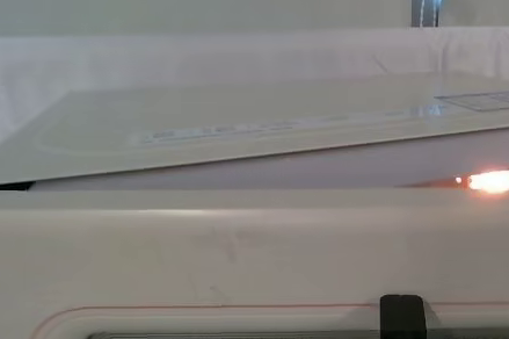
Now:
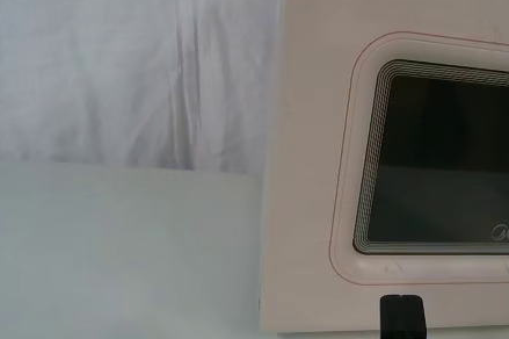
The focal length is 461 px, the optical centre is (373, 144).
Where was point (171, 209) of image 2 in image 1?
out of view
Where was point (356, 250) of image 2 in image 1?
out of view
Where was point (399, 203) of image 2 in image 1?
out of view
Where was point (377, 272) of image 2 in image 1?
out of view
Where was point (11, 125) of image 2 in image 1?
out of view
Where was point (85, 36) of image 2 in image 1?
out of view
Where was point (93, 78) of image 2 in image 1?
out of view
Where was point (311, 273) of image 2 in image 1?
out of view
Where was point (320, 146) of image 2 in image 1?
out of view
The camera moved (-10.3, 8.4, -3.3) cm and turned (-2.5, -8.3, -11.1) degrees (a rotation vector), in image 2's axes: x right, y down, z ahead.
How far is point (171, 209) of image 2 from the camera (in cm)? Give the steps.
Same point in image 1: out of view, so can't triangulate
Estimated depth ≈ 46.2 cm
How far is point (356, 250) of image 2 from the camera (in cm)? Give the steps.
Same point in image 1: out of view, so can't triangulate
Estimated depth ≈ 29.0 cm
